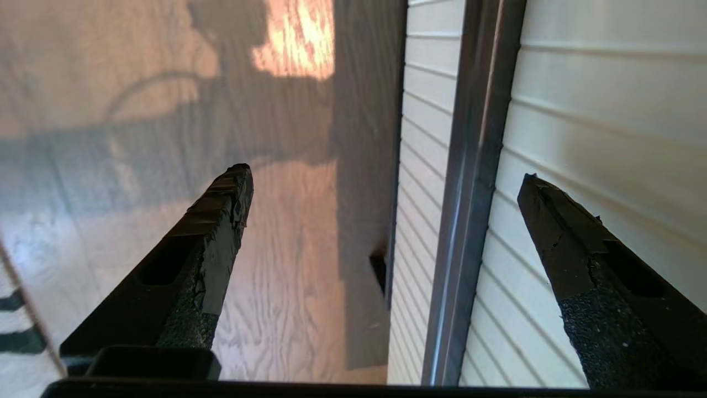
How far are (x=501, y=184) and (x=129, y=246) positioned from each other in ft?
1.467

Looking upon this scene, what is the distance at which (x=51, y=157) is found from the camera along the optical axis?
0.380 m

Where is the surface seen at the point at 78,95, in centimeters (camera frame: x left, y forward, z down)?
(28.4, 36.1, -10.8)

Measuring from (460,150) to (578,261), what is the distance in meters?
0.096

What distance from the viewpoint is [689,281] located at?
9.0 centimetres

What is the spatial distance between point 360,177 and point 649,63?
0.373 meters

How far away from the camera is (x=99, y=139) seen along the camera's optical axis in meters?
0.382

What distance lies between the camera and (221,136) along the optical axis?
15.92 inches

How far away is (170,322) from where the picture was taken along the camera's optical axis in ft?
0.228

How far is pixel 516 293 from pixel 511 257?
0.016 metres

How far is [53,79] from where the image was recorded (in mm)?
352

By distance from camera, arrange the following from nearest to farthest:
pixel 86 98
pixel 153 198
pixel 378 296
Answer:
pixel 86 98, pixel 153 198, pixel 378 296

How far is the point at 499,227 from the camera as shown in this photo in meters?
0.171

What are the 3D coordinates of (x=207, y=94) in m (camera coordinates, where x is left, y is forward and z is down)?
(0.160, 0.384, -0.115)

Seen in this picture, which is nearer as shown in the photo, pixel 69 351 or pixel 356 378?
pixel 69 351

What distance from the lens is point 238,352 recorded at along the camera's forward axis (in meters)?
0.540

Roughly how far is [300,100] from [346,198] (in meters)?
0.136

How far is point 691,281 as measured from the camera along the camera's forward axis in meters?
0.089

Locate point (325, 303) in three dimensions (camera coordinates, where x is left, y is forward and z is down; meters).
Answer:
(0.044, 0.532, 0.154)

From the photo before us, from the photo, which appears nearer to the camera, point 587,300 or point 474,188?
point 587,300

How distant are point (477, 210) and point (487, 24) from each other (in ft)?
0.275

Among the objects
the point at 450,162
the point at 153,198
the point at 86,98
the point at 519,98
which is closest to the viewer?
the point at 519,98

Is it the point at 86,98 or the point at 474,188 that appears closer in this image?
the point at 474,188
